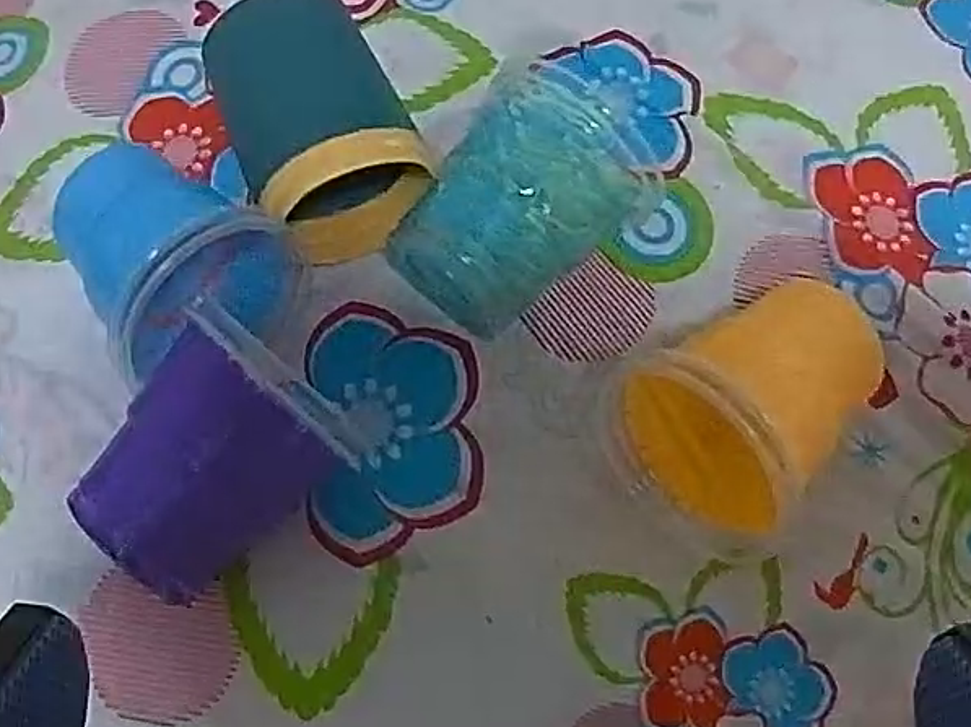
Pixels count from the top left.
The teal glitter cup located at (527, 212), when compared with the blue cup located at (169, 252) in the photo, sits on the right.
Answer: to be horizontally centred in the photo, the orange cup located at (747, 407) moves left.
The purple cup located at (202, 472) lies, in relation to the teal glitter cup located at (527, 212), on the left side of it in the image.
